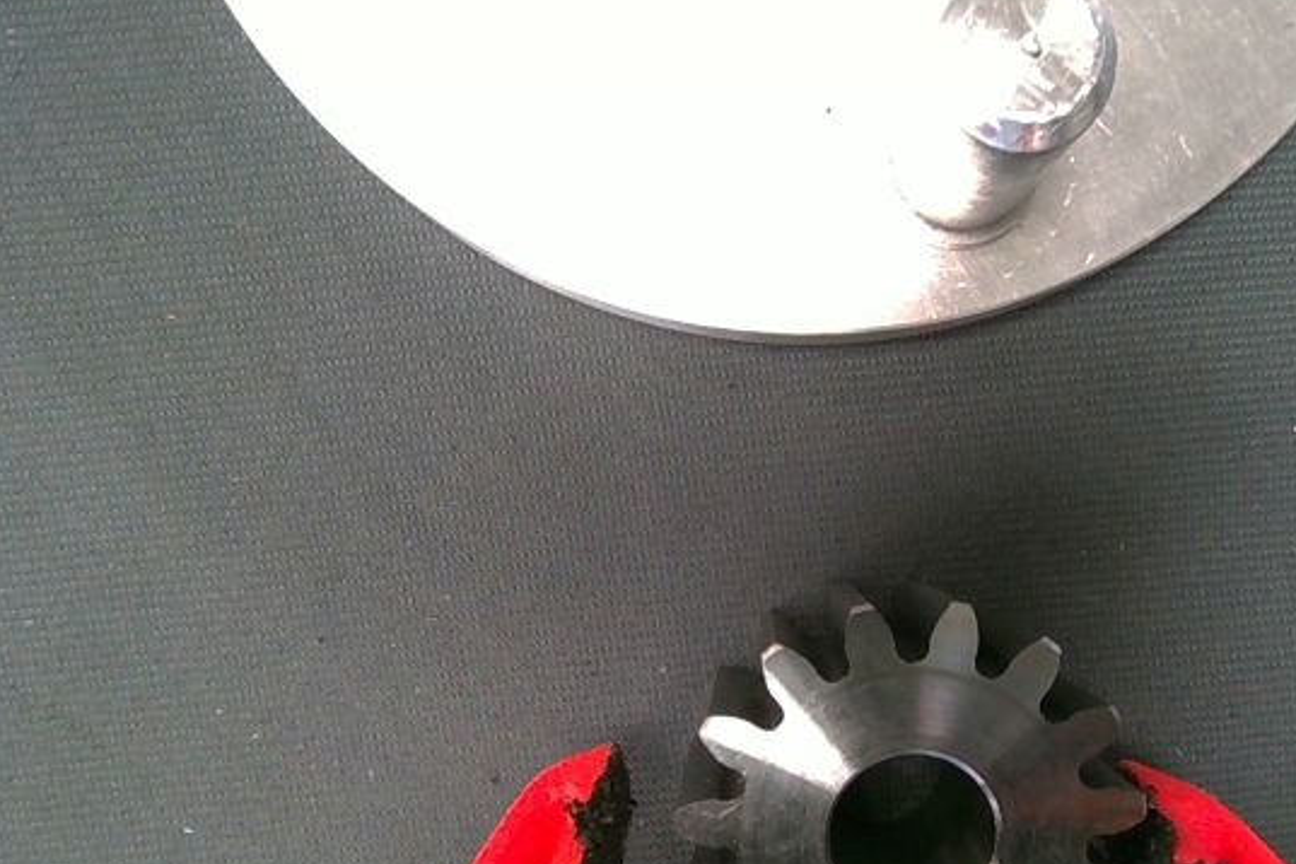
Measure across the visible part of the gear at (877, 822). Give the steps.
Physical size: about 3.3 cm
Edge pixels: (715, 798), (1087, 855)
Apparent size = sqrt((1087 - 715)^2 + (855 - 798)^2) = 376 px
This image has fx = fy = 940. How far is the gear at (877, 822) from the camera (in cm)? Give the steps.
Depth = focal length * physical size / apparent size = 940 * 3.3 / 376 = 8.2 cm
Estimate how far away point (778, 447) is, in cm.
10.4
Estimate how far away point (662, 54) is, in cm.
9.5
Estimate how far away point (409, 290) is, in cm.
10.2
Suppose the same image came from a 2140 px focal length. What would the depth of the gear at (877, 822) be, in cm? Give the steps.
Depth = focal length * physical size / apparent size = 2140 * 3.3 / 376 = 18.8 cm
